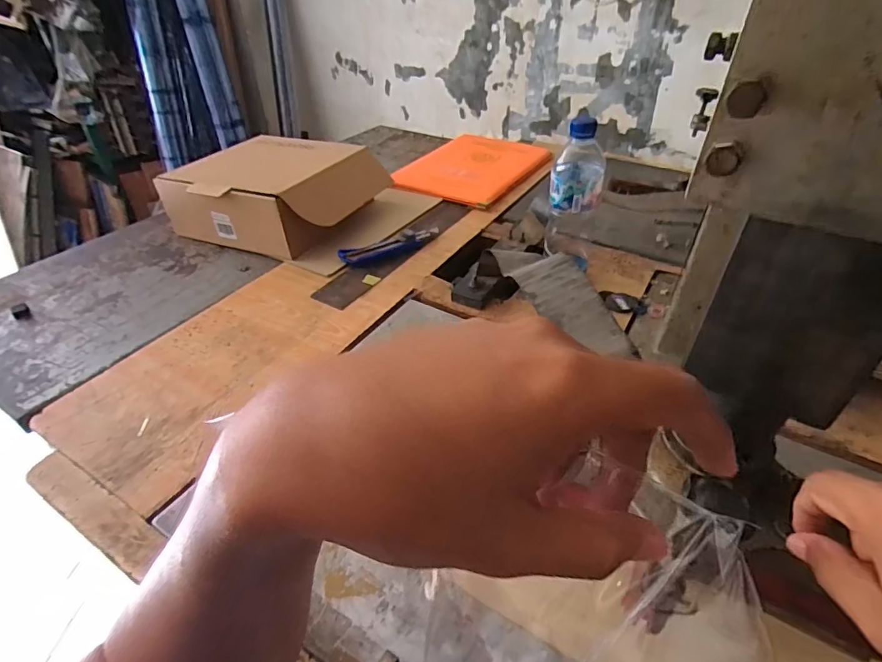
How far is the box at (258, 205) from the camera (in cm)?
85.1
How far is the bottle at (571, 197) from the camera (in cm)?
63.9
